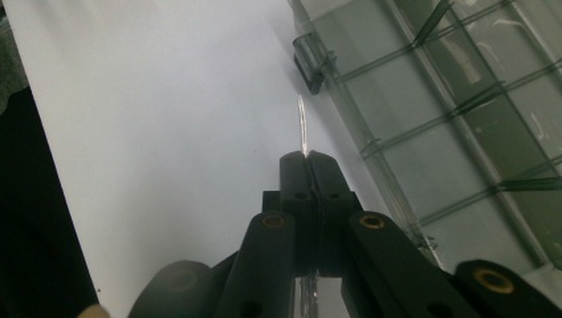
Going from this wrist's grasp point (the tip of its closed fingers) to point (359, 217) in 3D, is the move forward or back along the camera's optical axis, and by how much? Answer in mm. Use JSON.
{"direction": "back", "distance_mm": 39}

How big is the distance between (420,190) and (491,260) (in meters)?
0.052

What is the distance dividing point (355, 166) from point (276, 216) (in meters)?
0.108

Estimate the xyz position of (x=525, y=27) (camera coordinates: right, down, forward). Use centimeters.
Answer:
(14.5, -7.8, 17.0)

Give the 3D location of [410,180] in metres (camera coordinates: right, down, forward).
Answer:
(0.076, 0.013, 0.167)

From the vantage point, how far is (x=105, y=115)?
197mm

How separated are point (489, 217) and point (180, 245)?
182 mm

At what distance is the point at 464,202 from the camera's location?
16.2 cm

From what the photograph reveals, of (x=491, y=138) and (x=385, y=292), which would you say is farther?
(x=491, y=138)

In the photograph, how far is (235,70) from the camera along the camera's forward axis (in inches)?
7.46

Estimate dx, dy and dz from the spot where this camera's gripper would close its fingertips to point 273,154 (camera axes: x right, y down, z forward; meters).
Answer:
(-0.013, -0.009, 0.067)

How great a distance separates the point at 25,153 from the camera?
0.272 metres

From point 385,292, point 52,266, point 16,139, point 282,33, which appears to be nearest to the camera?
point 385,292

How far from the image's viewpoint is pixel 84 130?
19.8 centimetres

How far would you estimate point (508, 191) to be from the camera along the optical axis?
0.514 feet

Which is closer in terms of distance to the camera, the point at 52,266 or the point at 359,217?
the point at 359,217

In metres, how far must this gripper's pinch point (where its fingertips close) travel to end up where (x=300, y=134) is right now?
0.070

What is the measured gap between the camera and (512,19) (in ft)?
0.561

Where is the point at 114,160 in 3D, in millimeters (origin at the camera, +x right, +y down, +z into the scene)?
(-111, 2, 192)

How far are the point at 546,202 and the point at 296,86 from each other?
0.463 feet

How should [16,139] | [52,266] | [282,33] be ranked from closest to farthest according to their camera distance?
1. [282,33]
2. [52,266]
3. [16,139]

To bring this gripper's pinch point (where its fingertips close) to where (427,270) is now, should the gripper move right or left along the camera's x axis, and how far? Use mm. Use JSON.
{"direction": "right", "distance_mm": 19}

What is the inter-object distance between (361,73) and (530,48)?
98 millimetres

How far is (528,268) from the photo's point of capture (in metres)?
0.154

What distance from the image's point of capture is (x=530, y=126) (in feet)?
0.535

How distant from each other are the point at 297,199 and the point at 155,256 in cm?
14.0

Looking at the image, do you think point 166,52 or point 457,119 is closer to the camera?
point 457,119
